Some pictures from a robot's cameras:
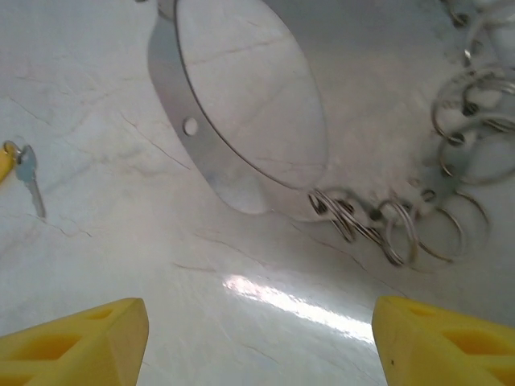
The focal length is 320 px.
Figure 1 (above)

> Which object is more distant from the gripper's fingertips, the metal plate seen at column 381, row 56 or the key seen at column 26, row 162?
key
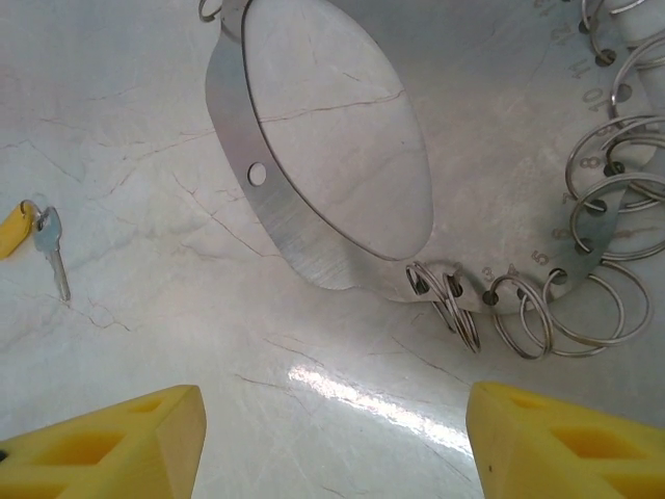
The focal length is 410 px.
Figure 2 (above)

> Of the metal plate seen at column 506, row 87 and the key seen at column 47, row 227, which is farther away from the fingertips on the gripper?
key
